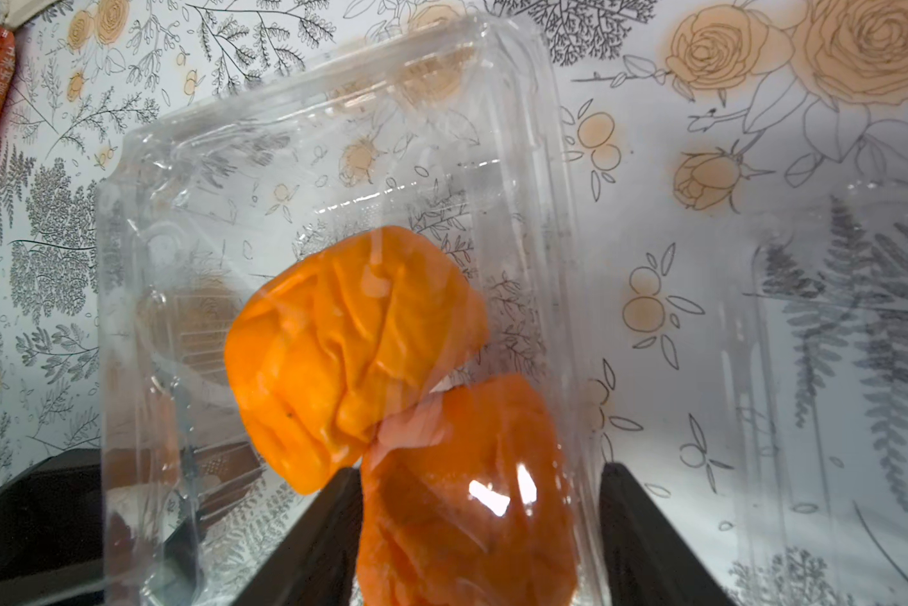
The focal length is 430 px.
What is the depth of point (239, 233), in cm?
22.5
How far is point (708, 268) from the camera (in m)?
0.137
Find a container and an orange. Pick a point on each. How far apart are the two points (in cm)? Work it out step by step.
Container: at (411, 135), depth: about 18.7 cm
Orange: at (355, 330), depth: about 11.9 cm
Gap in the image plane: about 6.6 cm
Depth gap = 18.7 - 11.9 = 6.8 cm
Distance = sqrt(gap in the image plane^2 + depth gap^2) = sqrt(6.6^2 + 6.8^2) = 9.5 cm
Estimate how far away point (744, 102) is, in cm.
13.6
